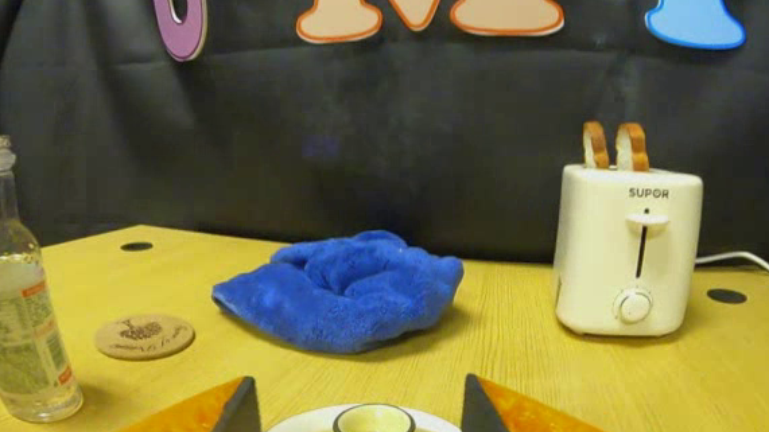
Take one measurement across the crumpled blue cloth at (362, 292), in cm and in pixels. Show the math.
True span ≈ 22.7 cm
Endpoints: (228, 314), (461, 276)
Span in pixels = √((461 − 228)² + (314 − 276)²) = 236 px
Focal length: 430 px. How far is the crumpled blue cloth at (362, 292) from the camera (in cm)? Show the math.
Distance from the camera = focal length × true span ÷ span in pixels = 430 × 22.7 ÷ 236 = 41.4 cm
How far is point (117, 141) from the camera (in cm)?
73.1
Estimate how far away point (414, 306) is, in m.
0.366
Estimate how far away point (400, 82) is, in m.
0.605
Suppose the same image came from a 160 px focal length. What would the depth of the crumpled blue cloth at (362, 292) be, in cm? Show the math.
Distance from the camera = focal length × true span ÷ span in pixels = 160 × 22.7 ÷ 236 = 15.4 cm
